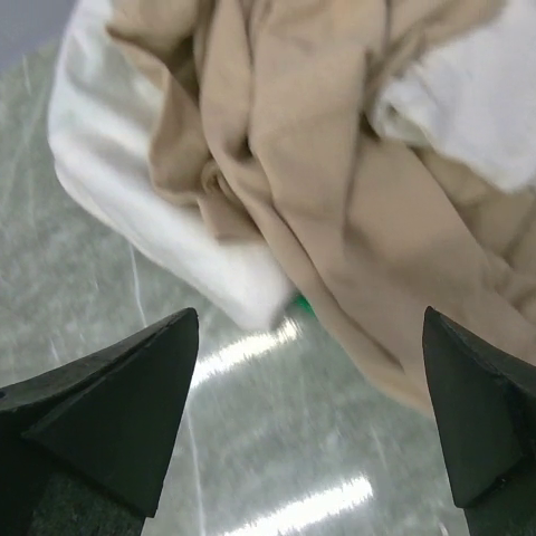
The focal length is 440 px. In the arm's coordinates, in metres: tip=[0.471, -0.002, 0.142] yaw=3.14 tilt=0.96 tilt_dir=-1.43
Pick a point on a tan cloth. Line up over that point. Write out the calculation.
Tan cloth: at (385, 231)
Spot straight below the gripper: (334, 315)
Error right in the picture: about 0.022 m
Error up in the picture: about 0.039 m
Picture right, in the arm's axes = (cos(yaw), sin(yaw)) = (cos(3.14), sin(3.14)) = (-1.000, 0.002)
Picture up, in the arm's axes = (-sin(yaw), cos(yaw)) = (-0.002, -1.000)
Move = error right * picture right + error up * picture up = 0.022 * (-1.000, 0.002) + 0.039 * (-0.002, -1.000) = (-0.022, -0.039) m
Goal = tip + move = (0.471, -0.002) + (-0.022, -0.039) = (0.449, -0.041) m
Length of the move = sqrt((-0.022)^2 + (-0.039)^2) = 0.045 m
Lined up before moving (within 0.02 m)? 0.045 >= 0.02, so no
